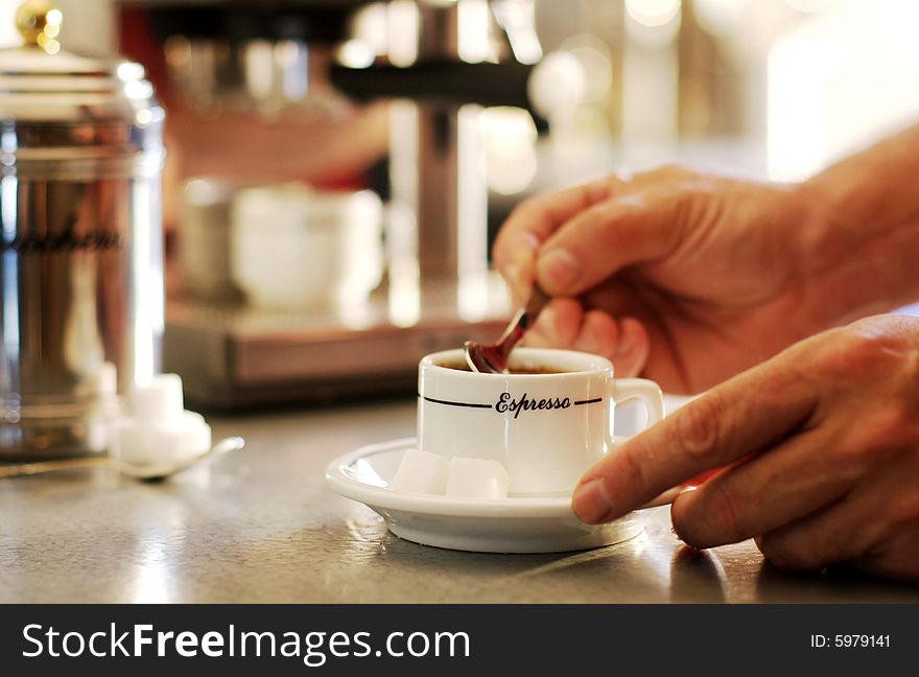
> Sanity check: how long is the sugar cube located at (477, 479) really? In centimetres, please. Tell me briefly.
Somewhere around 2.1cm.
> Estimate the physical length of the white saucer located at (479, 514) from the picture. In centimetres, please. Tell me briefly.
Somewhere around 11.5cm.
